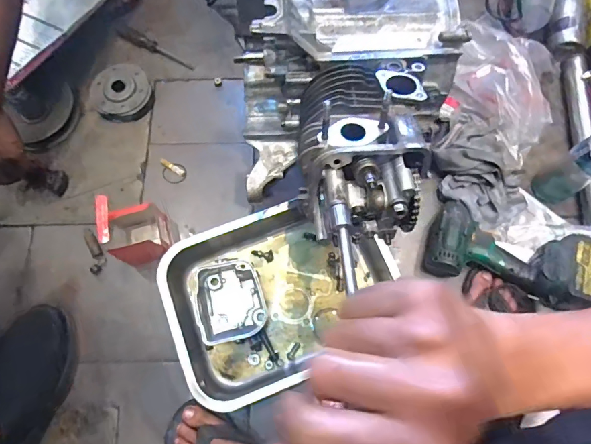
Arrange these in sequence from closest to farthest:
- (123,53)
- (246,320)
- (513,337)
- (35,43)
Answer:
1. (513,337)
2. (246,320)
3. (35,43)
4. (123,53)

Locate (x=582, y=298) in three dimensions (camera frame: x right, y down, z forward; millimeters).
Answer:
(414, 110, 576)

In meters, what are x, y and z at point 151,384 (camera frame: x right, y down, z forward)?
(-0.226, 0.256, 0.628)

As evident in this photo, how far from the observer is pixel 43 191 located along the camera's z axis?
0.688 meters

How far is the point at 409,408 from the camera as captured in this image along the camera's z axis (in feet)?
0.476

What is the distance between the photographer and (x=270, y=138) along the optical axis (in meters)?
0.490

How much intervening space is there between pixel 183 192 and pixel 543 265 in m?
0.606

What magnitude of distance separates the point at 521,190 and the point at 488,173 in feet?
0.302

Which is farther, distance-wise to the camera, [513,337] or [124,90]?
[124,90]

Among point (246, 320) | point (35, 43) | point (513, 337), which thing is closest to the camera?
point (513, 337)

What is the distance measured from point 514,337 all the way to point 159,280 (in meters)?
0.522

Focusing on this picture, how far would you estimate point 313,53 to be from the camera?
399 millimetres

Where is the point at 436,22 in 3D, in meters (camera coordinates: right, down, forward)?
(0.145, -0.204, 0.409)

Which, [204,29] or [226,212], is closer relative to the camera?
[226,212]

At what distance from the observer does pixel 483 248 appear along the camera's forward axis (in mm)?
643

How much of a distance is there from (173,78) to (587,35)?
2.744ft

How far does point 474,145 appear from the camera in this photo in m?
0.694

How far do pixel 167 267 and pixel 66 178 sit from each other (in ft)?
0.887

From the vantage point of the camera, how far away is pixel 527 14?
849 mm

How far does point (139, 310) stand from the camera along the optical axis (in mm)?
667

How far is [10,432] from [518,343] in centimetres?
65.7

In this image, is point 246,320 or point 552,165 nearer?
point 246,320

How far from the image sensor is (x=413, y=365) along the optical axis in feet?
0.490
